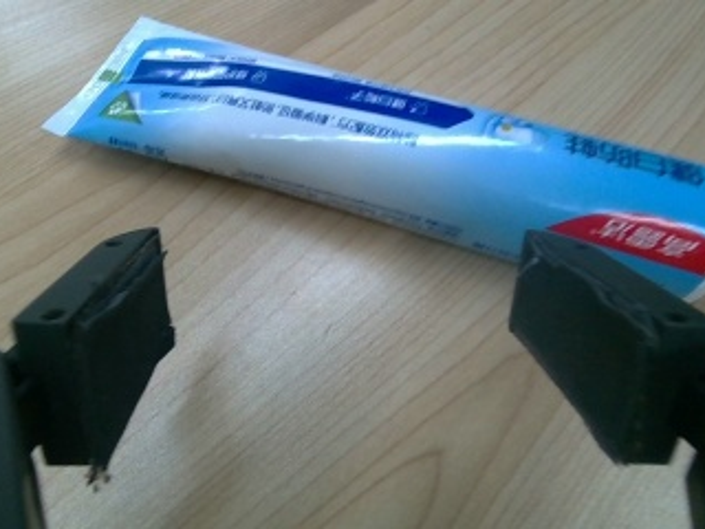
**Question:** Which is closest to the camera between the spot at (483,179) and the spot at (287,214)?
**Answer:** The spot at (483,179).

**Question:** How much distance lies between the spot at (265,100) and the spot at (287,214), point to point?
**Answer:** About 3.5 centimeters apart.

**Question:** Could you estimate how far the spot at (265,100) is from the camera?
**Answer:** Around 13.4 centimeters.

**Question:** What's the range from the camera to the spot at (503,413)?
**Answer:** 13.1 centimeters, roughly.

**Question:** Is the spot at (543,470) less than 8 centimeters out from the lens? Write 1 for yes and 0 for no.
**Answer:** 0

